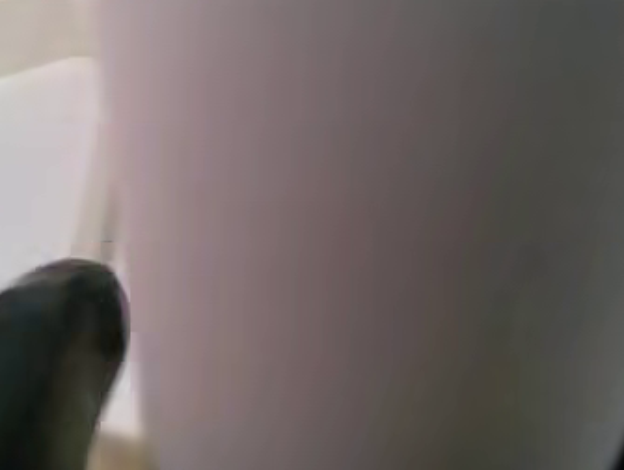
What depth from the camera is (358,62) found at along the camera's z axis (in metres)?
0.044

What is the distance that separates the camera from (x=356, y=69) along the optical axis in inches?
1.75

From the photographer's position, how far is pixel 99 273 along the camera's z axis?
0.083m

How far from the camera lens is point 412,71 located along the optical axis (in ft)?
0.144

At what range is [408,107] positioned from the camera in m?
0.045

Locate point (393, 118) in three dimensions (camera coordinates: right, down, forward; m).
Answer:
(0.005, -0.007, 0.045)

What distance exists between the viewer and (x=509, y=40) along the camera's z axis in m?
0.043

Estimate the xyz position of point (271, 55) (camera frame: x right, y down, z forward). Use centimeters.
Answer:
(-0.3, -1.1, 4.6)

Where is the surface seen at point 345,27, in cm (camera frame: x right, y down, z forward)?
(0.2, -1.2, 4.3)

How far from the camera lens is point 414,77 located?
0.044m

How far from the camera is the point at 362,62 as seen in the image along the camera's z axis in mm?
44

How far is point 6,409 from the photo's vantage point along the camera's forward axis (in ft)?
0.197
